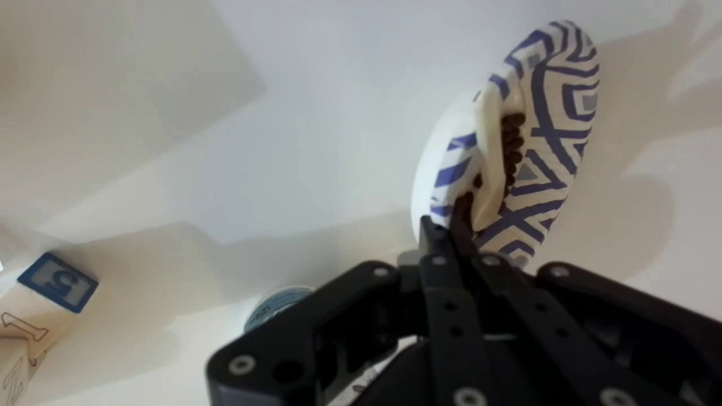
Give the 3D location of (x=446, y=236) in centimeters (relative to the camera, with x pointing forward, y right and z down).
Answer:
(14.8, 2.9, 1.2)

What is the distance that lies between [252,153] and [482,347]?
17.1cm

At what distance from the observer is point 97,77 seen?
19.2 centimetres

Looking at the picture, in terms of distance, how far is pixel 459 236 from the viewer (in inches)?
5.78

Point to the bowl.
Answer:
(550, 170)

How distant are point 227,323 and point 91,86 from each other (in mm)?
146

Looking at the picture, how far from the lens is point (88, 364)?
0.774 feet

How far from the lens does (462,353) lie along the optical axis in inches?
3.16

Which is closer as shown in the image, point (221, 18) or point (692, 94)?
point (221, 18)

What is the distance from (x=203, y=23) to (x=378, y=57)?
8.8 cm

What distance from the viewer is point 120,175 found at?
0.208 metres

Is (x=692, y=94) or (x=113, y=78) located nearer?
(x=113, y=78)

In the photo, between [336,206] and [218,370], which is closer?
[218,370]

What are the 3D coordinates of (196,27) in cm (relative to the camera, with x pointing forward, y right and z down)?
(19.6, -7.9, -8.4)

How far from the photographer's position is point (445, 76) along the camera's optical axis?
0.773 ft

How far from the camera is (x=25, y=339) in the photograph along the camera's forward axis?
7.48 inches

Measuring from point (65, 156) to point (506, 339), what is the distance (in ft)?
0.694

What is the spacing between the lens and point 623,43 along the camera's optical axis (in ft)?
0.850

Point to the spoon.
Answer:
(492, 152)
